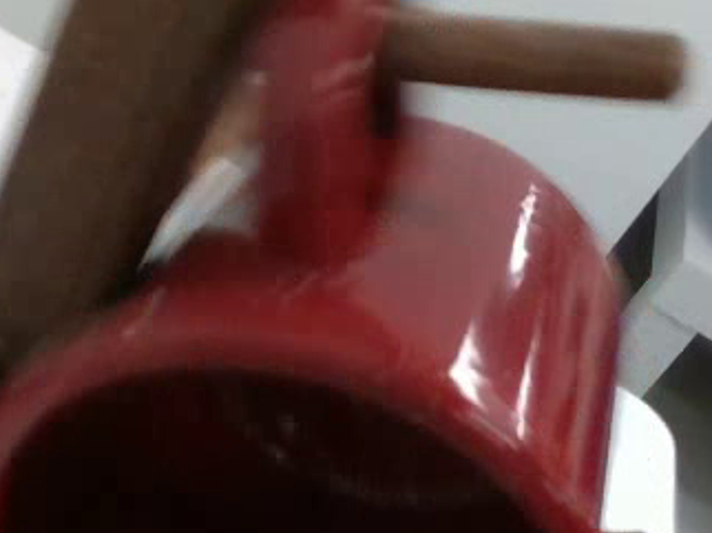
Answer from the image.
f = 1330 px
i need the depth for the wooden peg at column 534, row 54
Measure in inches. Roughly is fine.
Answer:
The depth is 6 in.
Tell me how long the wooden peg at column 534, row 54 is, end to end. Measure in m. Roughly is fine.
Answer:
It's about 0.04 m long.
